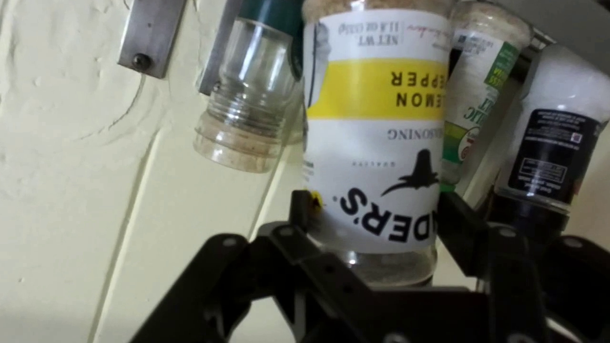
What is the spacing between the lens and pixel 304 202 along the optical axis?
14.7cm

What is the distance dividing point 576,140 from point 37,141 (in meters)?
0.309

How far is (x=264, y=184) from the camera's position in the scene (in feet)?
0.787

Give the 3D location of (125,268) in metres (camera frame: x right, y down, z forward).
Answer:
(-0.121, 0.065, 0.235)

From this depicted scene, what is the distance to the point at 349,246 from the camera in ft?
0.464

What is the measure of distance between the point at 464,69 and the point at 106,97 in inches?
8.27

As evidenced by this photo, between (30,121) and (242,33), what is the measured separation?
130mm

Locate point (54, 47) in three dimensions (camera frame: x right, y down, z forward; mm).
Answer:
(-135, -67, 188)

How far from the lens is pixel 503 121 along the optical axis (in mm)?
267

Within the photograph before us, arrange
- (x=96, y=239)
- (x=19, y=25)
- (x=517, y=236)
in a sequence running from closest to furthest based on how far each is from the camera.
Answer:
(x=517, y=236)
(x=19, y=25)
(x=96, y=239)

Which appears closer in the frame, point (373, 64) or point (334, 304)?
point (334, 304)

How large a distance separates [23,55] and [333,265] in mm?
201

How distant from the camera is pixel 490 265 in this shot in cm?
9.6

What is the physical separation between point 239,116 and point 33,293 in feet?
0.594

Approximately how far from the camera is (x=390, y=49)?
13.0 cm

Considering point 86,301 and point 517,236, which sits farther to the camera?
point 86,301

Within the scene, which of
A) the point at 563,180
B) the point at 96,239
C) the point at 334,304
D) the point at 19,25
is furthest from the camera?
the point at 96,239

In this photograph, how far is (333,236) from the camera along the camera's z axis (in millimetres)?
144

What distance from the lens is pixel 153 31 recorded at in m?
0.196

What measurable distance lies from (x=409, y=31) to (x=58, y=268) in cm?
24.6

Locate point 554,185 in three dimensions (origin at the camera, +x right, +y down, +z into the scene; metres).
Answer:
(0.144, 0.007, 0.204)

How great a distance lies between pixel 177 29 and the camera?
0.656 feet

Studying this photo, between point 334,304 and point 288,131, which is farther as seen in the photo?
point 288,131
